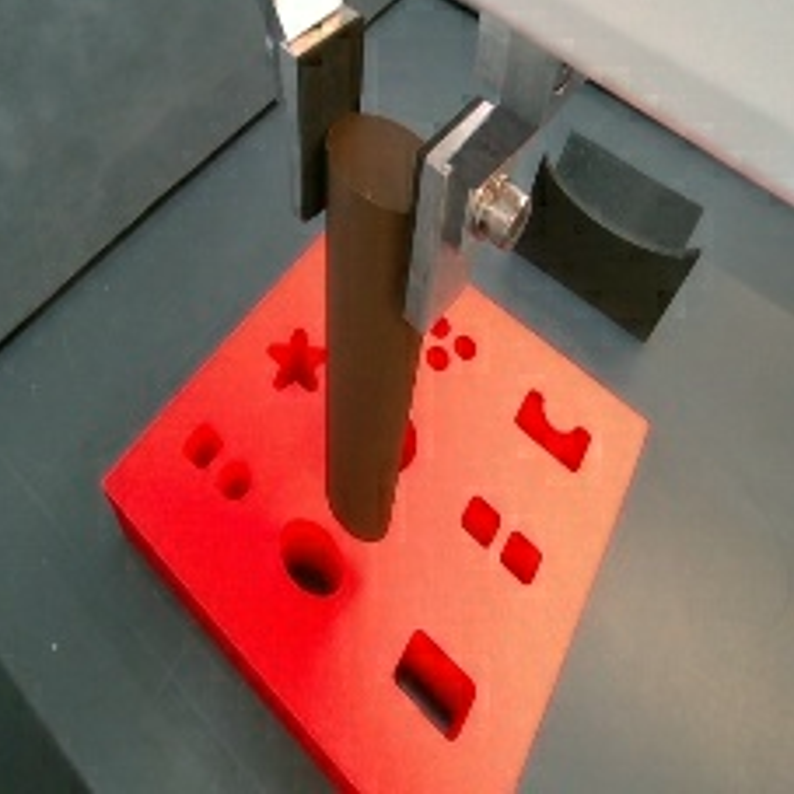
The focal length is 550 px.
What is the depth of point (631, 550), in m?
0.347
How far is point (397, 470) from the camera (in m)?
0.220
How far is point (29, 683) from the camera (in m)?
0.291
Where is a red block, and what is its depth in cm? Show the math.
Pixel: (421, 659)
Opposite edges: (261, 687), (554, 354)
Apparent size = √((554 - 261)² + (687 - 354)²) = 444 px
Physical size ≈ 23.1 cm
Depth = focal length · physical size / apparent size = 550 · 23.1 / 444 = 28.6 cm
